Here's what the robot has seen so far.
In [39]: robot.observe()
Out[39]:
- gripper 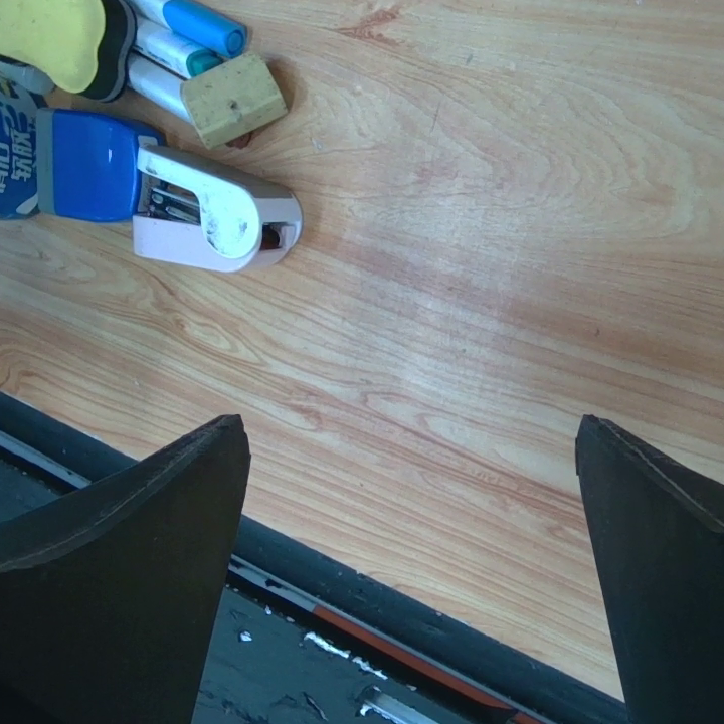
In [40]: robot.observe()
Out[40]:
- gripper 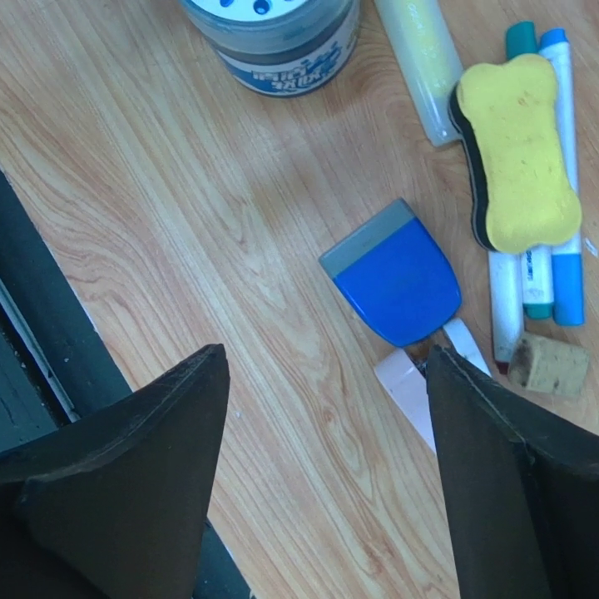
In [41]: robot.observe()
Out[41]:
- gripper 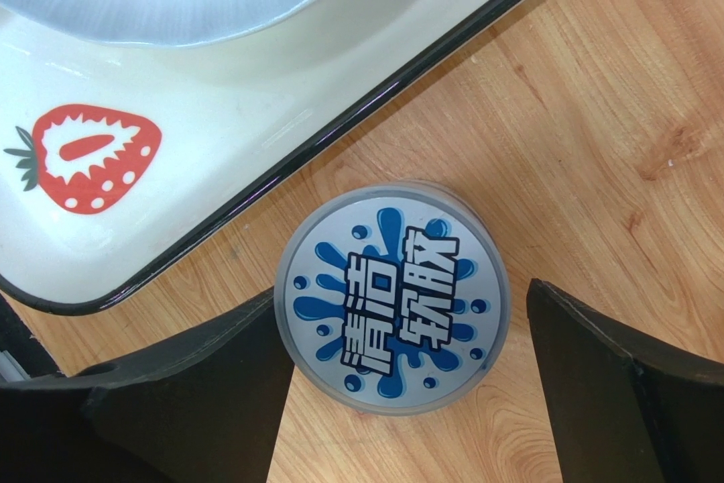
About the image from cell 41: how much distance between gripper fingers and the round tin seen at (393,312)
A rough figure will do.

Distance from the fingertips to the round tin seen at (393,312): 0.04 m.

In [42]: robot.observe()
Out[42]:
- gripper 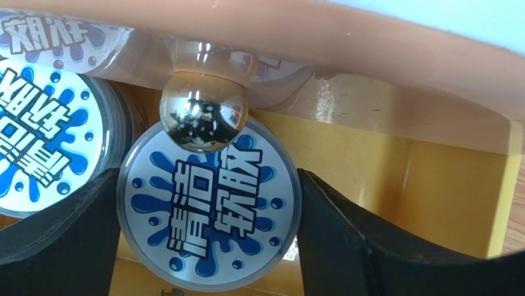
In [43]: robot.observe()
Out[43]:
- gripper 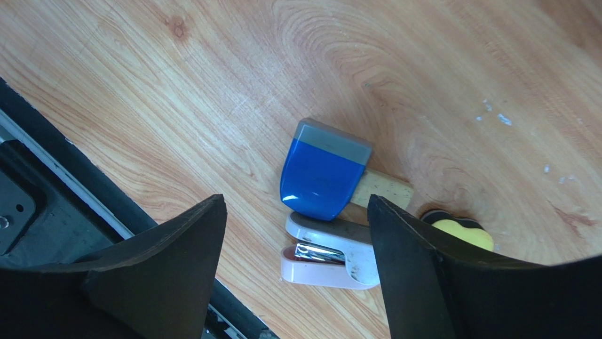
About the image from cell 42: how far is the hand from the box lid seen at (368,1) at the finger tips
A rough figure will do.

The distance separating the box lid seen at (368,1) from the fingertips is 0.10 m.

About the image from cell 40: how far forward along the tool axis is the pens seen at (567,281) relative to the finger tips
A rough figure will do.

Along the tool axis, the pens seen at (567,281) sit beyond the tool tip by 0.06 m.

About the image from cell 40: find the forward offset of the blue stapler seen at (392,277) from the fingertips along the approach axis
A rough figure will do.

Along the gripper's pointing direction, the blue stapler seen at (392,277) lies ahead of the fingertips by 0.06 m.

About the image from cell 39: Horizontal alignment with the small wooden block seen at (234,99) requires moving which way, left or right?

Measured against the claw, the small wooden block seen at (234,99) lies left.

